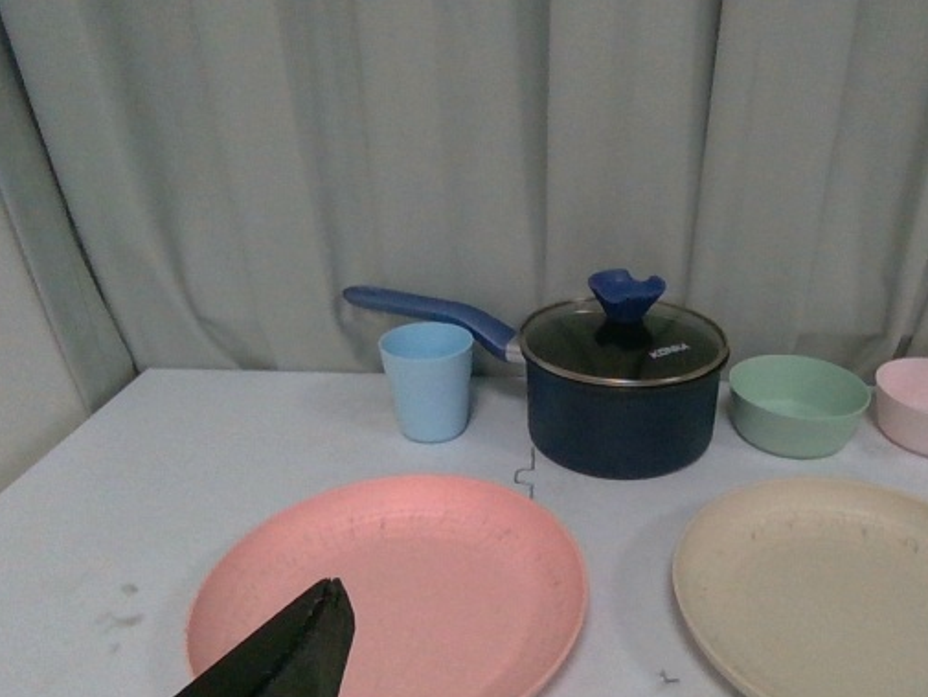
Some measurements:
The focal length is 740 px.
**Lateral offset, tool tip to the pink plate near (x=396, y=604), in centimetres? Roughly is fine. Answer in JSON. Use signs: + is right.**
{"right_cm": -11}

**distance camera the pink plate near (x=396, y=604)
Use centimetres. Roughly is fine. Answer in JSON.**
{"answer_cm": 45}

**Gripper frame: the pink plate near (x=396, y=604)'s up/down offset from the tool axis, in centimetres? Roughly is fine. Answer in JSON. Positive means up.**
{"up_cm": -25}

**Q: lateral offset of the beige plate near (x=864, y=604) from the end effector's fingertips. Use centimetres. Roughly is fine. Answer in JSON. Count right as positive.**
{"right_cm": 18}

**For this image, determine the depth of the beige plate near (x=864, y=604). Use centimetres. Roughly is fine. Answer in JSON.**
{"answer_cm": 45}

